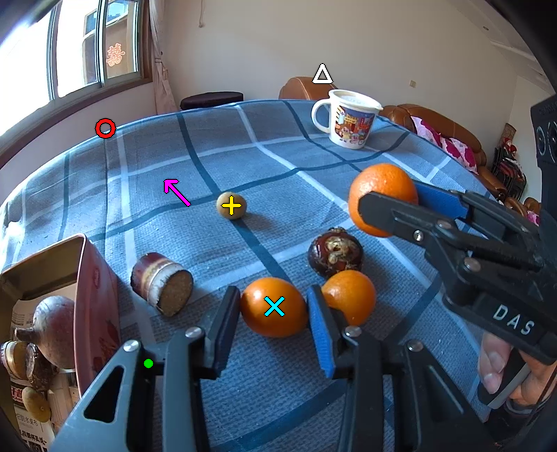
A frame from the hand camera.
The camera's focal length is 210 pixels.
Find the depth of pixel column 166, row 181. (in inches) About 9.3 inches.
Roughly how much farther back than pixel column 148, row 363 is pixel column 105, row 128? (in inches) About 39.2 inches.
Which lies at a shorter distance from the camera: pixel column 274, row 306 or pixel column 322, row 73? Pixel column 274, row 306.
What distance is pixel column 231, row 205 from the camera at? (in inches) About 7.3 inches.
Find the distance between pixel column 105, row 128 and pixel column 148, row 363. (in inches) About 69.9 inches.
